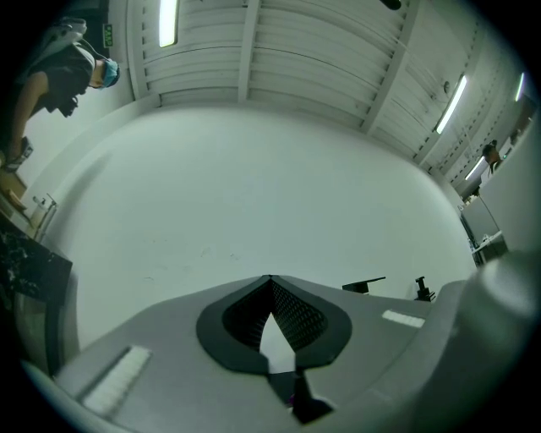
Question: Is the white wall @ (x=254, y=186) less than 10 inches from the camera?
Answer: no

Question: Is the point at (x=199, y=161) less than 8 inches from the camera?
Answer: no

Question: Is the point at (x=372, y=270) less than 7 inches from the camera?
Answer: no

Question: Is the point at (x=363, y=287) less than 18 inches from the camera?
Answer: yes

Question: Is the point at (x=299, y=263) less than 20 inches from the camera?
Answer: yes

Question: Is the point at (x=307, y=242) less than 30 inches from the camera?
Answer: yes

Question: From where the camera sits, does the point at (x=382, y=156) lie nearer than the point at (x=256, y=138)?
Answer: no

